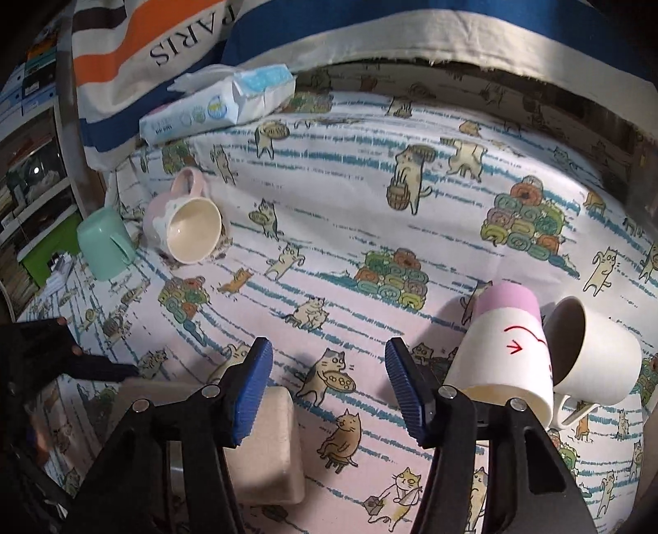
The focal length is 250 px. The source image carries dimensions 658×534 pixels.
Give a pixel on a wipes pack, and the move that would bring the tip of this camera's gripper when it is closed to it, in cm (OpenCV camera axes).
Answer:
(222, 103), offset (-10.5, -20.5, 5.7)

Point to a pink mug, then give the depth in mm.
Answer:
[185, 222], 276 mm

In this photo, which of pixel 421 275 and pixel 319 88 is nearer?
pixel 421 275

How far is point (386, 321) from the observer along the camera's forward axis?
0.221m

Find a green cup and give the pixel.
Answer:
[107, 242]

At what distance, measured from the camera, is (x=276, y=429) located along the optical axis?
0.340 feet

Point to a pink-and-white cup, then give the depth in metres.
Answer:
(510,353), 0.107 metres

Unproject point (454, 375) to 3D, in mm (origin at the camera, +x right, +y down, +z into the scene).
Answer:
(74, 58, 128)

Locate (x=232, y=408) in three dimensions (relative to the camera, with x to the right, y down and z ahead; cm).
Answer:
(-3.3, 4.4, 7.2)

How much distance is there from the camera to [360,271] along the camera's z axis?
258mm

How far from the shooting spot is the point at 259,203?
265 millimetres

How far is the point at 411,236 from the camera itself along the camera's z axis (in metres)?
0.203

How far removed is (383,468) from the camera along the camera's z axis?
0.418 ft

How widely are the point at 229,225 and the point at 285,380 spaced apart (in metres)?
0.222

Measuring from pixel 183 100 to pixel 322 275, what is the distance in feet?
0.877

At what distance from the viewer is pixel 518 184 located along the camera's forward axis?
0.132 m

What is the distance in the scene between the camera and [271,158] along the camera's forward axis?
21.2cm

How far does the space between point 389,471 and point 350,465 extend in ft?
0.087

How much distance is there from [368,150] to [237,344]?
0.192m

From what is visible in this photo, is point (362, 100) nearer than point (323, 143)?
No

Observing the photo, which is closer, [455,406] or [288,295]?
[455,406]

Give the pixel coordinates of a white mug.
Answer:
[592,353]
